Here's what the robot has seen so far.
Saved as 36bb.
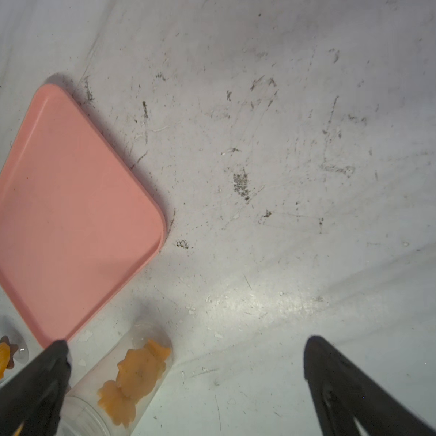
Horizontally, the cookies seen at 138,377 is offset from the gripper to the left.
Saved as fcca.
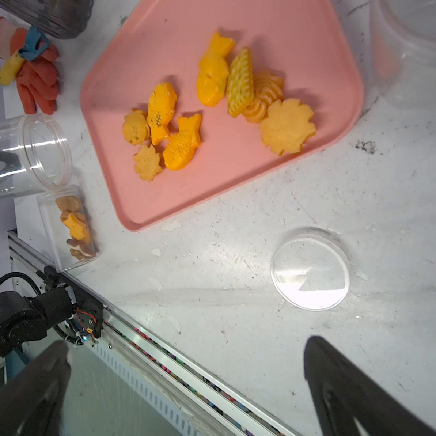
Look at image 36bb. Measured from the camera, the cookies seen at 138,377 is 10 inches away.
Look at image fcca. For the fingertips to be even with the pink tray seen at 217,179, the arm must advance 8 inches.
